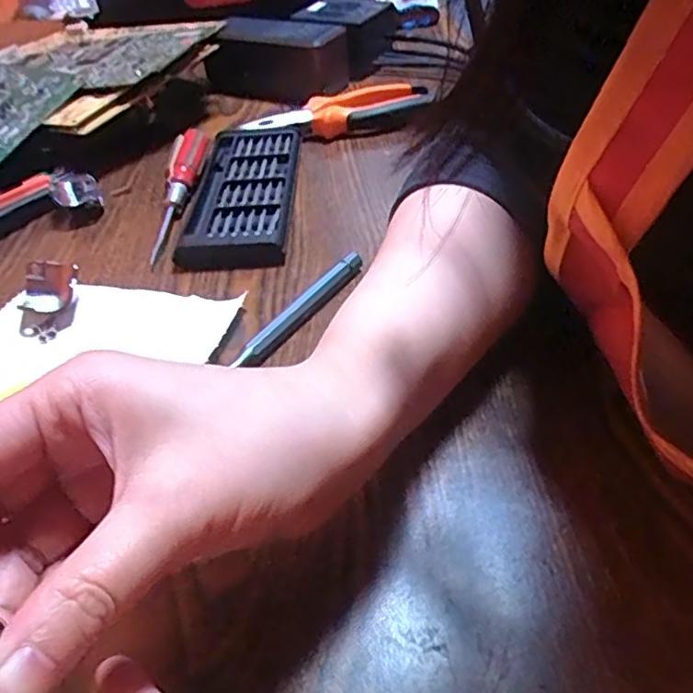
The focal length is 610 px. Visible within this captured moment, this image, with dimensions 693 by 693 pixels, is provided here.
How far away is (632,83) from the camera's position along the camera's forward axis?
0.170 m

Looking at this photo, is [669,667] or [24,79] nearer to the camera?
[669,667]

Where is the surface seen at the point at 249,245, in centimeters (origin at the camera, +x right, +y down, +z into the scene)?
(-5.6, -5.8, 35.5)

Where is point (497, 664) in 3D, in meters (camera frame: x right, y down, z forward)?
(0.046, 0.098, 0.188)

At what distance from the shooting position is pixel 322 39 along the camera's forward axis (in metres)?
0.508

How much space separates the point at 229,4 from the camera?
2.171 ft

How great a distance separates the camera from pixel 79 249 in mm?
392

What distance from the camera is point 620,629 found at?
192 mm

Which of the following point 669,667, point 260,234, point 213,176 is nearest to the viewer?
point 669,667

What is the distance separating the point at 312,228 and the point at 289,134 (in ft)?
0.378

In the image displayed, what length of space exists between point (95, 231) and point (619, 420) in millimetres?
337

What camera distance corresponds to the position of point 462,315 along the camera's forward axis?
236 millimetres

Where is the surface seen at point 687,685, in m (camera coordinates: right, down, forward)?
(0.100, 0.099, 0.179)

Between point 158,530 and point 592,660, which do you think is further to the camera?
point 592,660

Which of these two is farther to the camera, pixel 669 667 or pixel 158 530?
pixel 669 667

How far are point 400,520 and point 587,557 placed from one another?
0.066 metres

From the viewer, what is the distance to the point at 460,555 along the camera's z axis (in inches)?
8.48

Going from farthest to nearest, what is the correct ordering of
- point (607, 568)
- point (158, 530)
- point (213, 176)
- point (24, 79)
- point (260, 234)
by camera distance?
point (24, 79) > point (213, 176) > point (260, 234) > point (607, 568) > point (158, 530)

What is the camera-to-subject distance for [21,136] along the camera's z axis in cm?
45.3

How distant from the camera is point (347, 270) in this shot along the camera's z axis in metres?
0.340

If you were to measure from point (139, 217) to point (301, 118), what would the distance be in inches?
5.86

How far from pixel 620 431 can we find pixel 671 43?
145mm

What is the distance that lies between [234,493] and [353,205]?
0.931ft
